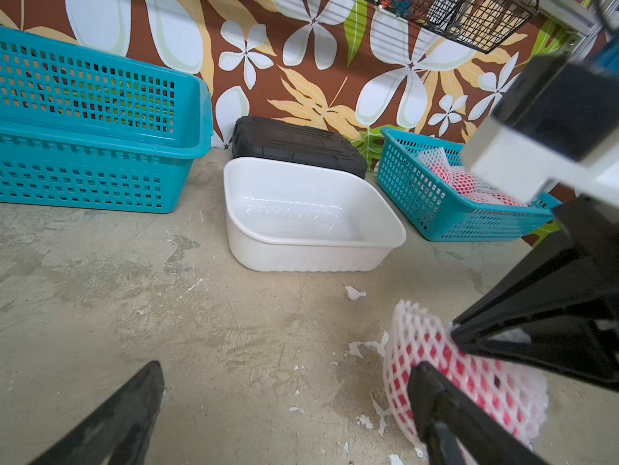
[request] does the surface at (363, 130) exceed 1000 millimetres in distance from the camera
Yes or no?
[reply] No
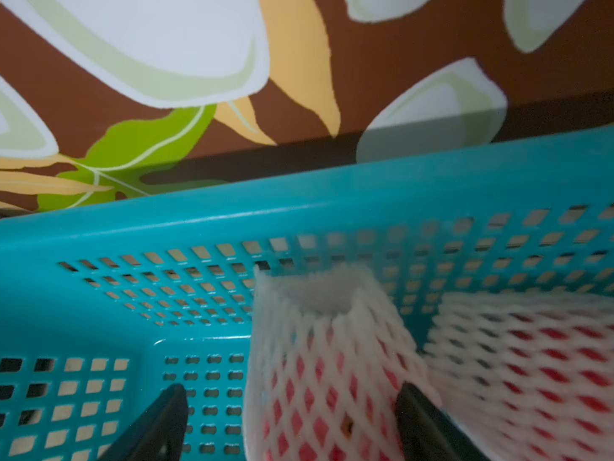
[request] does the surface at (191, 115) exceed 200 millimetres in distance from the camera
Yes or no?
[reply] No
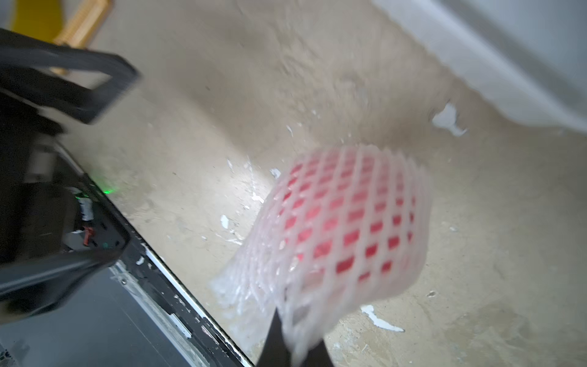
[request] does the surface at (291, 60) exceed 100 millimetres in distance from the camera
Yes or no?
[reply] Yes
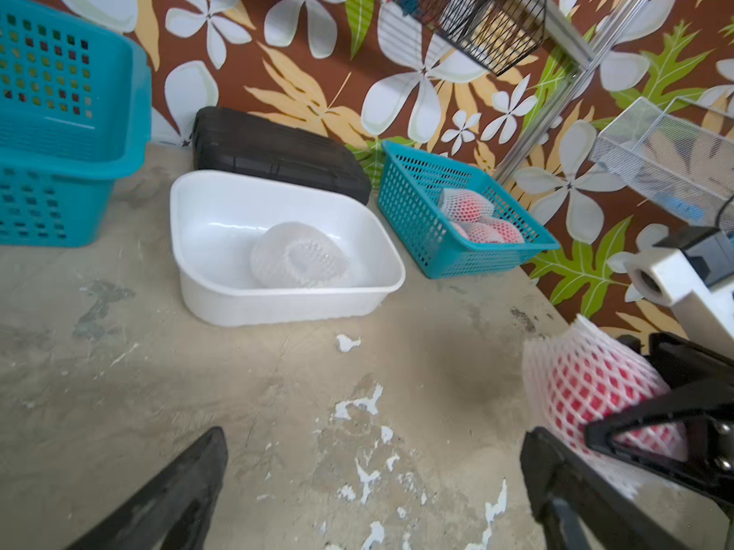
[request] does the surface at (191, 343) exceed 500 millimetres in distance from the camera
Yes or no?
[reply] No
